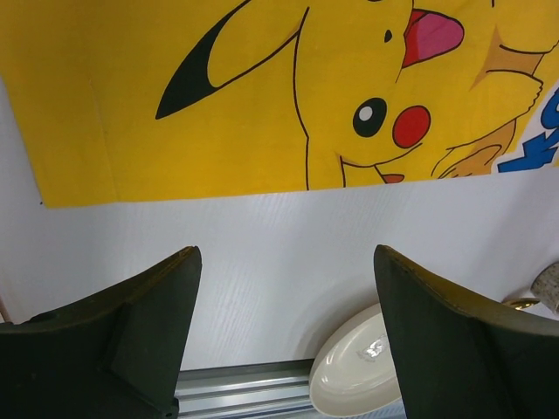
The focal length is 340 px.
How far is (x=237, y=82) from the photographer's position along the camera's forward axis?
0.21m

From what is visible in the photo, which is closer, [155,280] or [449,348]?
[449,348]

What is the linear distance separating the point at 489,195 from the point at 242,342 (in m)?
0.29

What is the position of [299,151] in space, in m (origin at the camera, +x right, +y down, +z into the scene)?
(0.011, -0.043, 0.251)

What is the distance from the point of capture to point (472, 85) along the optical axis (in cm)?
26.9

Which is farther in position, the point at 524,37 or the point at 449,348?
the point at 524,37

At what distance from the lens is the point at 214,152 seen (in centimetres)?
23.1

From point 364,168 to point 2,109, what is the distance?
0.24 meters

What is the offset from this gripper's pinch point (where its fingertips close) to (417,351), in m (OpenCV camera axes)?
(0.038, 0.022, -0.051)

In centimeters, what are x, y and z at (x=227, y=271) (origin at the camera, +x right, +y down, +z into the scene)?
(-4.8, 5.2, 28.9)

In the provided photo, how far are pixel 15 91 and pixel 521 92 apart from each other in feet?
1.20

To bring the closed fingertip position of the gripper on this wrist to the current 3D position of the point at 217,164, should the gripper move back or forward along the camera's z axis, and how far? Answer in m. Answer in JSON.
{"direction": "forward", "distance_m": 0.087}

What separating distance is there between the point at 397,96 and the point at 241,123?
11.9 cm

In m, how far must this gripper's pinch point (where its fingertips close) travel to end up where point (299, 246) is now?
0.15

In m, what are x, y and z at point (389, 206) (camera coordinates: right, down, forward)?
(0.096, -0.003, 0.310)

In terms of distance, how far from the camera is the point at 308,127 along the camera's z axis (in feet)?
0.80

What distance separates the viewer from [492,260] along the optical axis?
0.41 m

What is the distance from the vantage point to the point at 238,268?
0.953 feet

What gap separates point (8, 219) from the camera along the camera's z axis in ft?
0.69

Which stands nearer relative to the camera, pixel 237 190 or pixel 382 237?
pixel 237 190

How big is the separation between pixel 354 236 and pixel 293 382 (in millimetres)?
215

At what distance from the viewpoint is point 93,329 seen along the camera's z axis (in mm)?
68

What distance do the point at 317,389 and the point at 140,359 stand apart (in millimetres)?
370

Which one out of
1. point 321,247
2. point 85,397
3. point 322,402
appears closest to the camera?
point 85,397

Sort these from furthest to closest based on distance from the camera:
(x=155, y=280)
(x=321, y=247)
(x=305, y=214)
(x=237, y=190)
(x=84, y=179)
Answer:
(x=321, y=247) > (x=305, y=214) > (x=237, y=190) > (x=84, y=179) > (x=155, y=280)

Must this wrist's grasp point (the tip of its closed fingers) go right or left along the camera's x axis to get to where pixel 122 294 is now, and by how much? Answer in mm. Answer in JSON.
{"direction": "left", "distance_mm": 44}

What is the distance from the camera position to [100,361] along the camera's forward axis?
7.1cm
